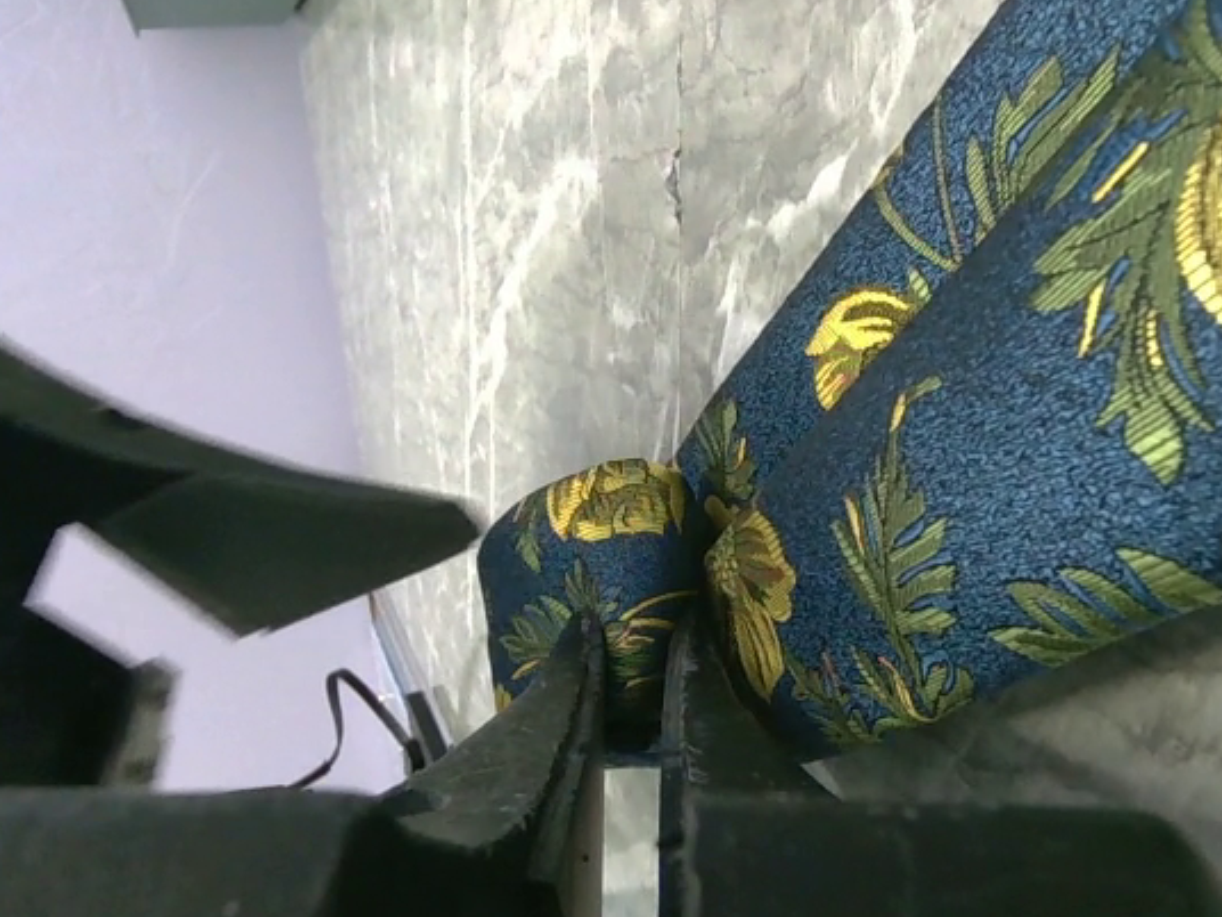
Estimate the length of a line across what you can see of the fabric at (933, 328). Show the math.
True size ~ 6.3 cm
Edges: (933, 103), (933, 721)
Size in the image = 721 - 103 = 618 px
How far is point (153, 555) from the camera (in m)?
0.208
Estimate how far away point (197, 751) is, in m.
0.731
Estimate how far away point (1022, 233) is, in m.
0.076
